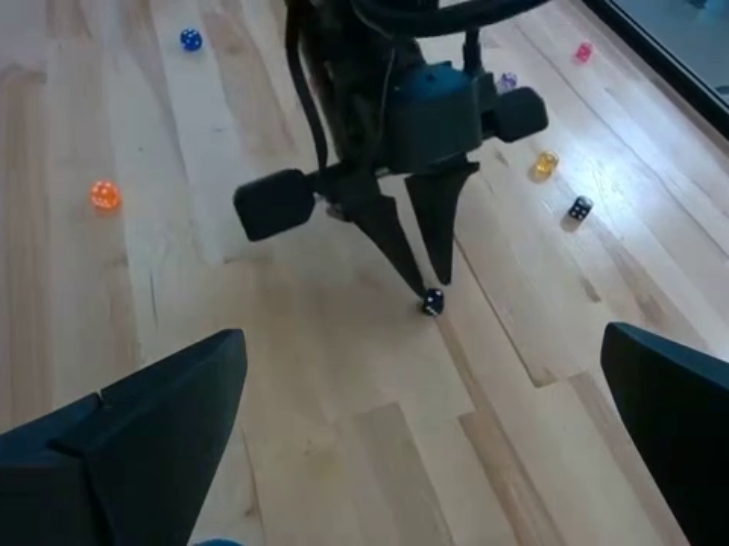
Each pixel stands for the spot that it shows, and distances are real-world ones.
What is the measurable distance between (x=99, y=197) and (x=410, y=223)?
0.710ft

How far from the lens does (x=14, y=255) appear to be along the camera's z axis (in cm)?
31.5

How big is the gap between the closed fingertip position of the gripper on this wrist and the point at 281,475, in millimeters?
185

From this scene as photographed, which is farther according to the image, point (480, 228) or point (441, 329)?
point (480, 228)

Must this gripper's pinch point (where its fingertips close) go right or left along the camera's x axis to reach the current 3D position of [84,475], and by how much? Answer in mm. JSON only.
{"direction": "left", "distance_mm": 49}

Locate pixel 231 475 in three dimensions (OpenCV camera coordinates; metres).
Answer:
(-0.068, 0.104, 0.257)

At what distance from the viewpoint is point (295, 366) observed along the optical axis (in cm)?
29.6

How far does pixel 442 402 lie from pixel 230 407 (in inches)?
8.46

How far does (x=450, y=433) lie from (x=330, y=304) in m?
0.109

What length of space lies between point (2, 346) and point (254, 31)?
364 millimetres

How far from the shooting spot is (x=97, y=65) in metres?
0.430

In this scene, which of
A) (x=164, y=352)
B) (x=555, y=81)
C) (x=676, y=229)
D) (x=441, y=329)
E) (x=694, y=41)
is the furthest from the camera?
(x=694, y=41)

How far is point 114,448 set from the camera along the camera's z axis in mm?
65

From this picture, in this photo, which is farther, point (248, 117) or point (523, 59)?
point (523, 59)

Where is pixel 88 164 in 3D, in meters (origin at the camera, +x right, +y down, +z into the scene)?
(-0.199, -0.079, 0.365)

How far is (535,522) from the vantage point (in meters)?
0.262

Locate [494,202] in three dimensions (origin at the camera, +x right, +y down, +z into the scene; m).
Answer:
(0.106, -0.058, 0.399)

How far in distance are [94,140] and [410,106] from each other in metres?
0.278

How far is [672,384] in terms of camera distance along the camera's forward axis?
8.3cm

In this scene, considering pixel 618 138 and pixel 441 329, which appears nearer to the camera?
pixel 441 329

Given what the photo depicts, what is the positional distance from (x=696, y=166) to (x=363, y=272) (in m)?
0.366

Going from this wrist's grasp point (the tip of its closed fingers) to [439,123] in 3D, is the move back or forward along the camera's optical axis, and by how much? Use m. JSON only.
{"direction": "forward", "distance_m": 0.113}

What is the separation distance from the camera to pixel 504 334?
0.328 meters

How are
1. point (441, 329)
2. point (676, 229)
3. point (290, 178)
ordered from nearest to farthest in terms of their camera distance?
point (290, 178) → point (441, 329) → point (676, 229)

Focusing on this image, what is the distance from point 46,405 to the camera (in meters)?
0.266

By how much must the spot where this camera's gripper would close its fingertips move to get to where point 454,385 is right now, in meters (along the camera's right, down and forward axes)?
(0.040, 0.052, 0.193)

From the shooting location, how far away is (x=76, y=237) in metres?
0.328
